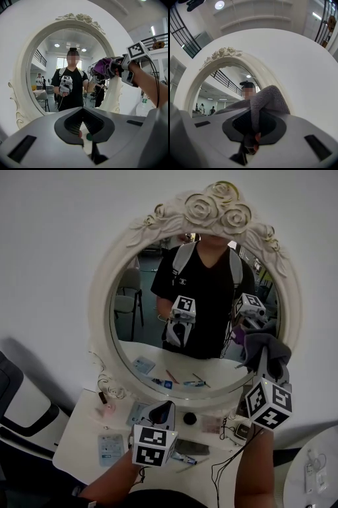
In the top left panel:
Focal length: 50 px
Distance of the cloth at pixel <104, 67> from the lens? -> about 25.6 cm
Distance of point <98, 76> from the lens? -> about 30.7 cm
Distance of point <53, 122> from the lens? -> about 4.8 cm
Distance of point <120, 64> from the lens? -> about 18.3 cm
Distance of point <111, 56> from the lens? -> about 27.5 cm
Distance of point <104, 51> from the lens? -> about 29.3 cm
